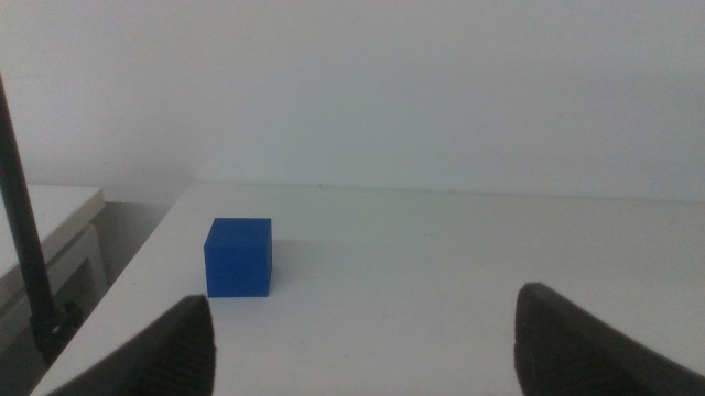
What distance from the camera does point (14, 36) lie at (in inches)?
23.26

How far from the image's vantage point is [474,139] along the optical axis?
625mm

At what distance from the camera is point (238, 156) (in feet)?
2.12

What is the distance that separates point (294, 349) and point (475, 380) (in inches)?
5.36

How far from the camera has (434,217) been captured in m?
0.60

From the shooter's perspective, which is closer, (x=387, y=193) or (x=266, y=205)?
(x=266, y=205)

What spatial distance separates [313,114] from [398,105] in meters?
0.11

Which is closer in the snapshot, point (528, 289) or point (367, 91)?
point (528, 289)

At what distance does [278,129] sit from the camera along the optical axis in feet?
2.06

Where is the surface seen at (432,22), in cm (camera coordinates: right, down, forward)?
(8.5, -20.3, 56.7)

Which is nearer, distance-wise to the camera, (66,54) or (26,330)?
(26,330)

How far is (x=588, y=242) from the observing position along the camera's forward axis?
1.808ft

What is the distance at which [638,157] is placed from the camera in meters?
0.63

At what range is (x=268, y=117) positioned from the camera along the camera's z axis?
0.62 metres

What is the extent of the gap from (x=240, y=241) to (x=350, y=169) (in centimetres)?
25.7

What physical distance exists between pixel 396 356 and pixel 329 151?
0.32 metres

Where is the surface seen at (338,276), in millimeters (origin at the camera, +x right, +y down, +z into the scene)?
(-18, 73, 479)

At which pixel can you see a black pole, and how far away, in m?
(24, 235), 0.441 m
